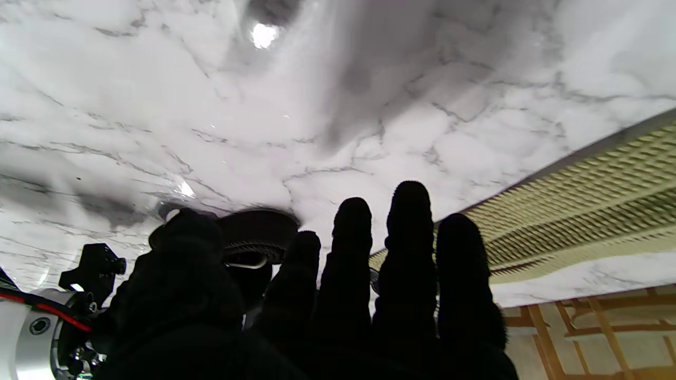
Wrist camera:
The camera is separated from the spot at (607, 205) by 16.9cm.
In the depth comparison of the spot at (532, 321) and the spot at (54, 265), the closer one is the spot at (54, 265).
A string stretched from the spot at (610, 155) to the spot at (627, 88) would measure 3.8cm.
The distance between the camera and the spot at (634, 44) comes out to 12.0cm.
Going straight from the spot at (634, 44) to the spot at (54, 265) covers 70.5cm.
